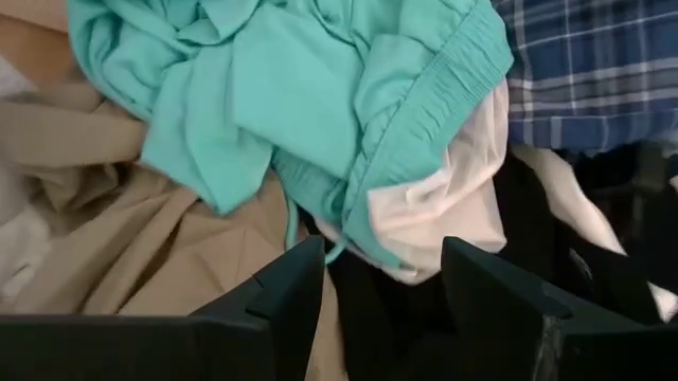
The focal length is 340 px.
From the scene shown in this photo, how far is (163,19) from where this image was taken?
244mm

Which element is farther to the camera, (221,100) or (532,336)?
(221,100)

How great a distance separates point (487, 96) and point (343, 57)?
0.342ft

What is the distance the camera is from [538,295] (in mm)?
66

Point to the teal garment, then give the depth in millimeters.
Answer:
[317, 95], 229 millimeters

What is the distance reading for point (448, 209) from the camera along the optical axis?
0.767 feet

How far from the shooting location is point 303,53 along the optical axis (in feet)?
0.770

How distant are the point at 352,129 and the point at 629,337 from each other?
0.198 meters

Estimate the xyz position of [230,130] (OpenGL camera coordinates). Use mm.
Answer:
(-72, 41, -223)

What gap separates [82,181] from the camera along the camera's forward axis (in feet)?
0.760

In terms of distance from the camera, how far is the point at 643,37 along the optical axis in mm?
212

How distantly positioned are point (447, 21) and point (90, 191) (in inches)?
10.77

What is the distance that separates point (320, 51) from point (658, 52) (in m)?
0.213

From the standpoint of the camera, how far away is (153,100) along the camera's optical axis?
0.775ft

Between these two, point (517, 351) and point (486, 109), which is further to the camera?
point (486, 109)

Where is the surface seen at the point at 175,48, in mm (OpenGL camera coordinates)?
(-118, 104, -242)

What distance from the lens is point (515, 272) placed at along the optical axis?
0.253 feet
